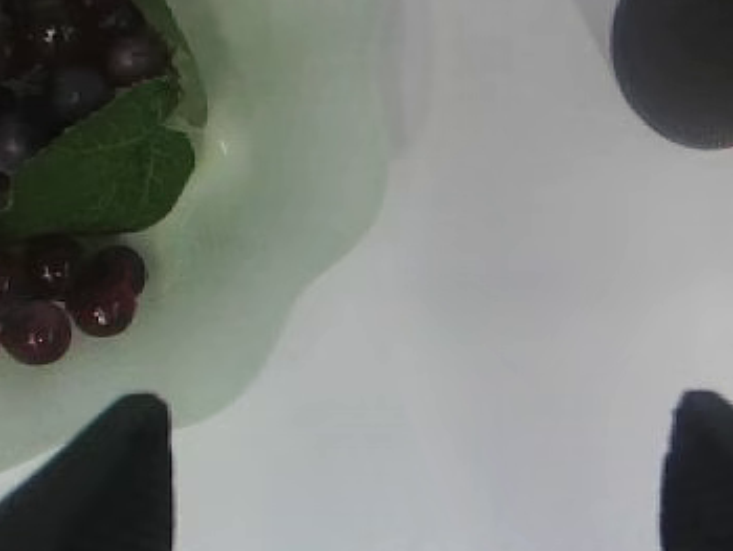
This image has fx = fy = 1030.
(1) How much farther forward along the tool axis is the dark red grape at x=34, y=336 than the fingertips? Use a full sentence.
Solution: Along the tool axis, the dark red grape at x=34, y=336 sits beyond the tool tip by 15.7 cm.
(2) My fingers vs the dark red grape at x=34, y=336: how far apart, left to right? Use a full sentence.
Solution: The left-right offset of the dark red grape at x=34, y=336 with respect to the end effector is 10.7 cm left.
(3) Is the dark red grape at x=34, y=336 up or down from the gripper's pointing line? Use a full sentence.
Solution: To aim directly at the dark red grape at x=34, y=336, the end effector must shift, in its own frame, down.
